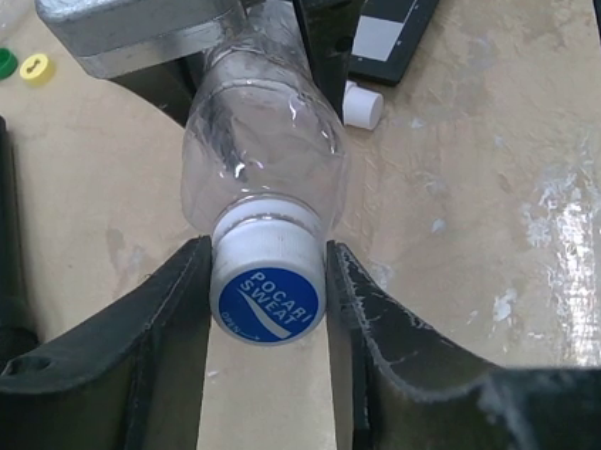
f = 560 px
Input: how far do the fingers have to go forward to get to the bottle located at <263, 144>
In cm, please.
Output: 3.3
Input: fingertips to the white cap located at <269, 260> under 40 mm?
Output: yes
